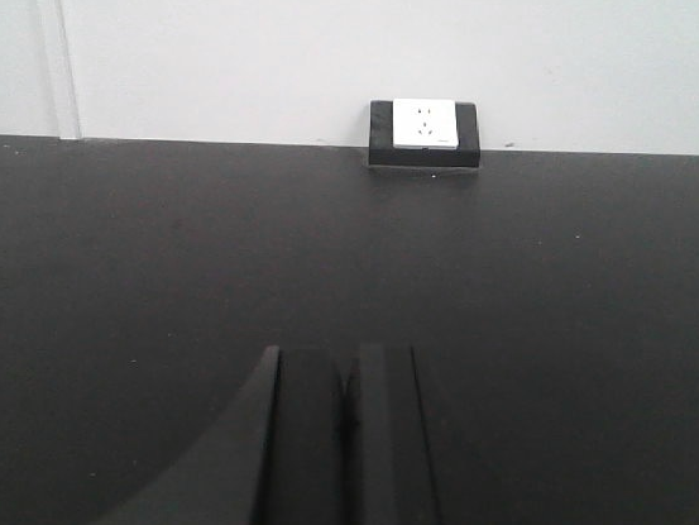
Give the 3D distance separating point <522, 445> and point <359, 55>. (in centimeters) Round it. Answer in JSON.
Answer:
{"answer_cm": 61}
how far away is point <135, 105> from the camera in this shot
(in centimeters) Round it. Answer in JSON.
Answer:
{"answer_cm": 87}
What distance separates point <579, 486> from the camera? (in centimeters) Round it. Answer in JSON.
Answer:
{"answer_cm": 33}
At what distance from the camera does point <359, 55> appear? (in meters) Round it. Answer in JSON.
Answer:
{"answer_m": 0.83}
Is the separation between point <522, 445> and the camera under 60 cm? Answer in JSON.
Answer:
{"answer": true}
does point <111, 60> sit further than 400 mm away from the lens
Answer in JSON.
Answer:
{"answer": true}
